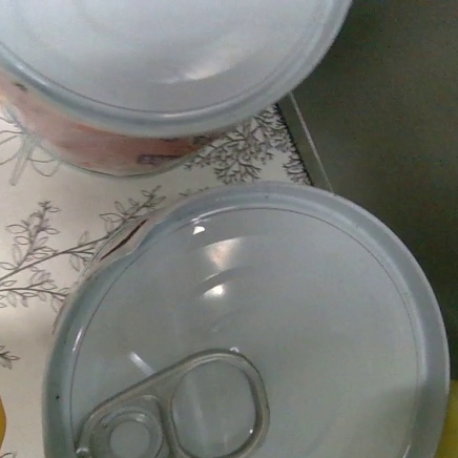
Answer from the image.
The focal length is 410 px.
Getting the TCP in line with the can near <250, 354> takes 1 centimetre to the right and 2 centimetres up.
